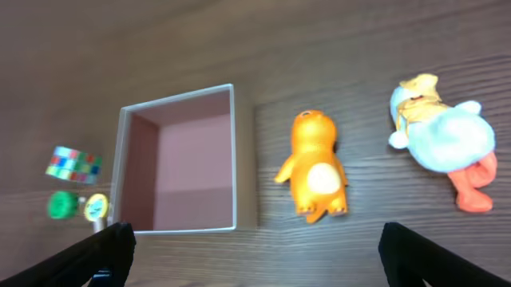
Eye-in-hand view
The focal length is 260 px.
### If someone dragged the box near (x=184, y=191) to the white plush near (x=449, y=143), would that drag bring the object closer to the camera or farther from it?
closer

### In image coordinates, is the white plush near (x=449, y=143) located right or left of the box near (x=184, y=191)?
right

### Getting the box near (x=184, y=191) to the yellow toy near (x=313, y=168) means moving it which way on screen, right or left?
right

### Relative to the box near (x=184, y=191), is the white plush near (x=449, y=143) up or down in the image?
up

